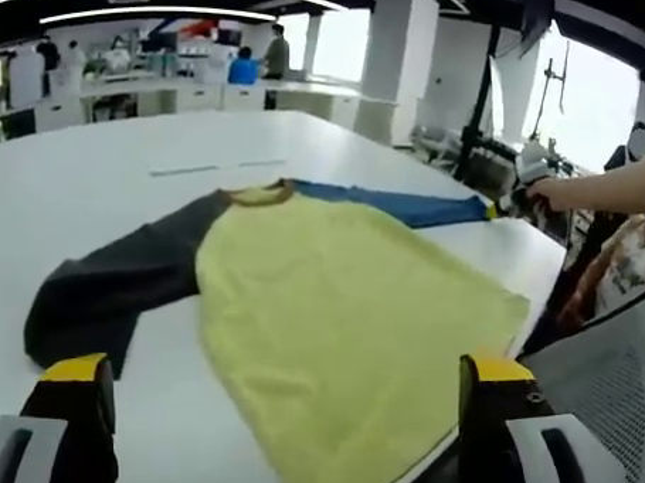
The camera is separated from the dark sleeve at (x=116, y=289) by 232 millimeters.
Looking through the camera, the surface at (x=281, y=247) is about 357 millimeters away.
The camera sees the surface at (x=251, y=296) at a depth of 278 millimeters.
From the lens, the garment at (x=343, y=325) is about 272 millimeters away.
